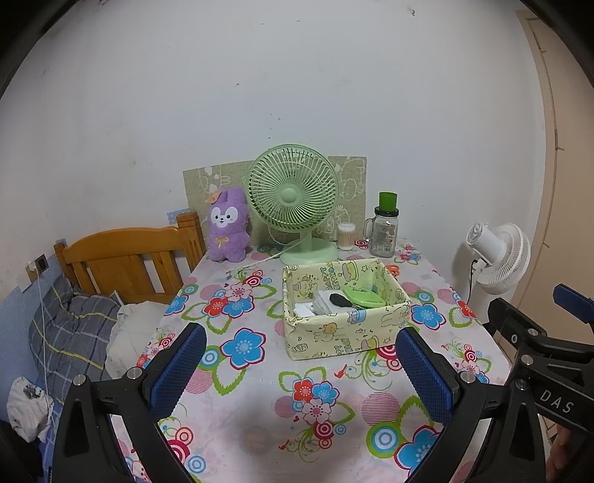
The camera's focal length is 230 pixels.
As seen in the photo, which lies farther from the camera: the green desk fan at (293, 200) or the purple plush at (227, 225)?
the purple plush

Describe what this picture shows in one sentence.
A table with a flowery cover holds a green fan, a plush toy, a glass jug and a patterned box, with a bed to the left and a white fan to the right, seen between two black gripper jaws.

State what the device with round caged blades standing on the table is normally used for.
It is used to blow air around to cool people or a room.

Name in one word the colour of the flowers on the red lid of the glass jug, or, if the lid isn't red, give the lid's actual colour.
Green

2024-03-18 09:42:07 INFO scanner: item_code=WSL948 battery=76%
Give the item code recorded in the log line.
WSL948

